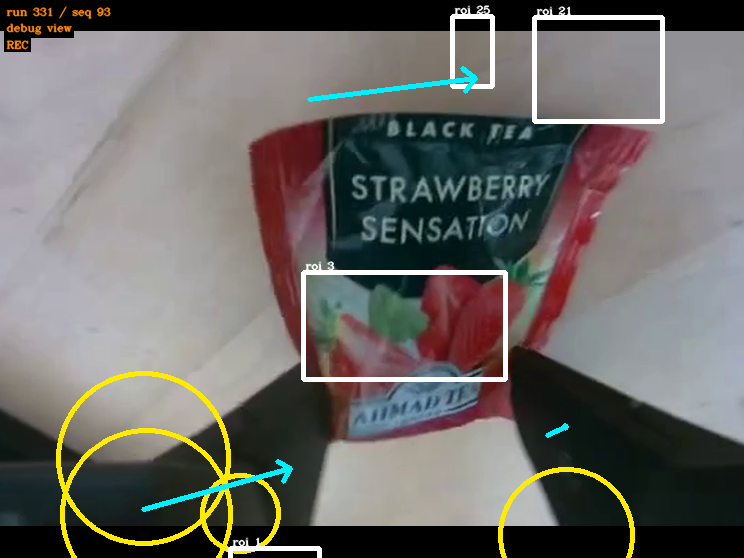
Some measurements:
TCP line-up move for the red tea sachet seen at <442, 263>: Right: 0.0 cm, then up: 3.5 cm
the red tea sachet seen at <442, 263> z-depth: 6.9 cm
